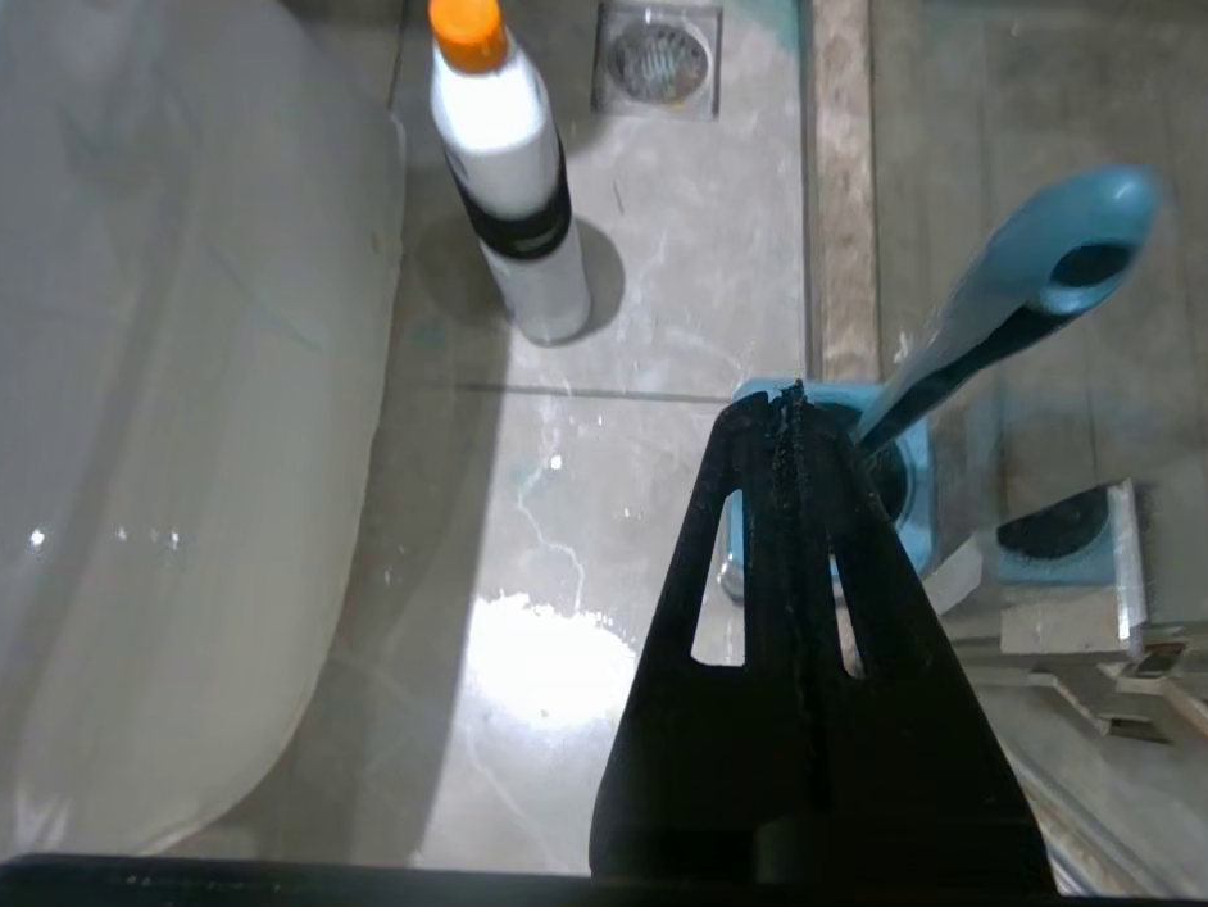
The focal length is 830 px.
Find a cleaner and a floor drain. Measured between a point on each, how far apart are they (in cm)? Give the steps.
Cleaner: at (489, 98), depth ≈ 38.1 cm
Floor drain: at (659, 40), depth ≈ 67.9 cm
Difference across the image ≈ 19.0 cm
Depth difference = 67.9 − 38.1 = 29.8 cm
Straight-line distance = √(difference across the image² + depth difference²) = √(19.0² + 29.8²) = 35.3 cm
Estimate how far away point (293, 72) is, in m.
0.45
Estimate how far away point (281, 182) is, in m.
0.45
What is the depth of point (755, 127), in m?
0.67
